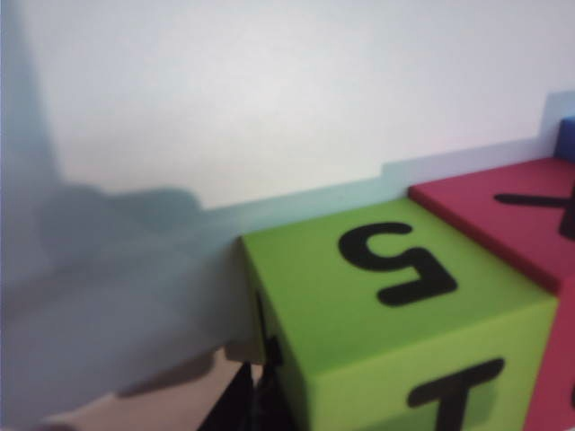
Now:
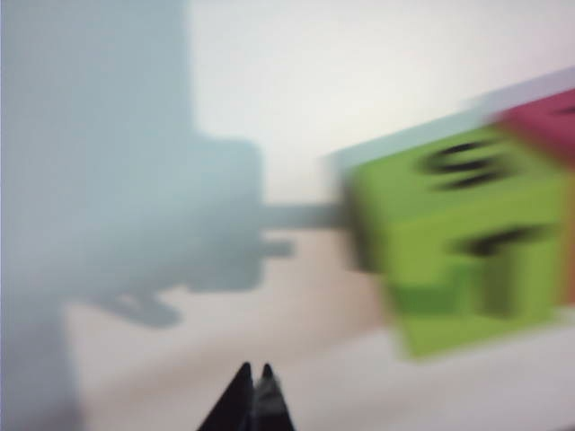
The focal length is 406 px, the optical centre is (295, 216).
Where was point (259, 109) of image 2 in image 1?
[264, 171]
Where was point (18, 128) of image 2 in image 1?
out of view
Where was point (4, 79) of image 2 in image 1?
out of view
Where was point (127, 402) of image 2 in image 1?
out of view
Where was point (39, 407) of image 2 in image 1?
out of view
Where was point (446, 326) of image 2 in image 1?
out of view
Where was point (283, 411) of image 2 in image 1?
on the gripper
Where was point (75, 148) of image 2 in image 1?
out of view
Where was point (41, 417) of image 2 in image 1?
out of view
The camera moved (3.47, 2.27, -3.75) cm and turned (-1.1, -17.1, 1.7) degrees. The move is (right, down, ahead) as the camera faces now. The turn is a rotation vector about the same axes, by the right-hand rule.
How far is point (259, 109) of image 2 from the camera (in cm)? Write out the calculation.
In image 1: (264, 171)
Lens distortion: small
Corrected for the turn = (264, 171) rotated by (1.1, 17.1, -1.7) degrees = (385, 161)
Disparity in x = 385 - 259 = 126 px
Pixels from centre = 385 - 295 = 90 px
Depth = (focal length × move right - pixels from centre × move ahead) / disparity = (406 × 3.47 - 90 × (-3.75)) / 126 = (1408.82 - (-337.5)) / 126 = 1746.32 / 126 = 13.9 cm
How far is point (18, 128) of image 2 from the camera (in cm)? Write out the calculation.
In image 1: out of view, so can't triangulate
Depth by eye ≈ 13.7 cm
